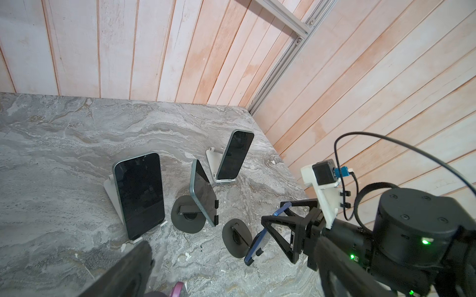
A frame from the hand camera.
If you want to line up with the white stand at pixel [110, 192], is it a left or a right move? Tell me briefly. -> The answer is left.
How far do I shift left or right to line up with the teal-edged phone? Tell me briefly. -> 15.8 centimetres to the left, approximately.
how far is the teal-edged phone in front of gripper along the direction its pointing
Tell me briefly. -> 16.5 centimetres more.
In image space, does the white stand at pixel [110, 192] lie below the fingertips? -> No.
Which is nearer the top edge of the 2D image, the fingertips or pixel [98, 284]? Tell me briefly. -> The fingertips are closer to the top edge than pixel [98, 284].
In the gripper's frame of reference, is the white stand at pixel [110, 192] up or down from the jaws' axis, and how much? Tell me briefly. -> Move 12.4 centimetres down.
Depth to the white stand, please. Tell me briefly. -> Approximately 32.8 centimetres.
